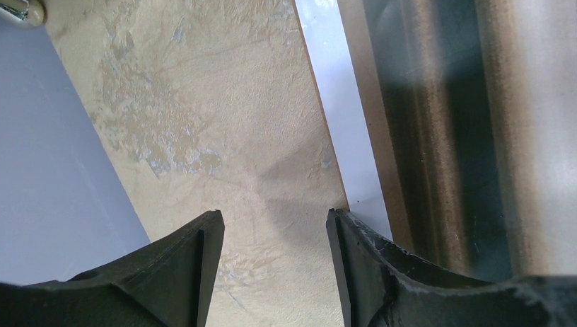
Operator: Looking at this photo, what's the depth of the point at x=35, y=101?
A. 41 cm
B. 24 cm
Robot: B.
Operator: The point at x=554, y=75 — depth?
A. 9 cm
B. 5 cm
Robot: A.
Operator: Checking: how far is the point at x=555, y=27 from my camera right now?
A. 9 cm
B. 17 cm
Robot: A.
Operator: The point at x=263, y=163 — depth?
A. 17 cm
B. 32 cm
Robot: A.
Operator: I want to know how far the point at x=70, y=73 is from the camera.
A. 51 cm
B. 24 cm
C. 74 cm
D. 35 cm
Robot: B.
Operator: What distance is there between the point at x=555, y=27 and the point at x=263, y=163?
A. 27 cm
B. 13 cm
C. 40 cm
D. 19 cm
Robot: B.
Operator: Tell me the distance between the point at x=35, y=101 and the point at x=70, y=73.
A. 10 cm
B. 3 cm
C. 6 cm
D. 18 cm
Robot: B.
Operator: Say the depth of the point at x=330, y=272.
A. 17 cm
B. 35 cm
Robot: A.
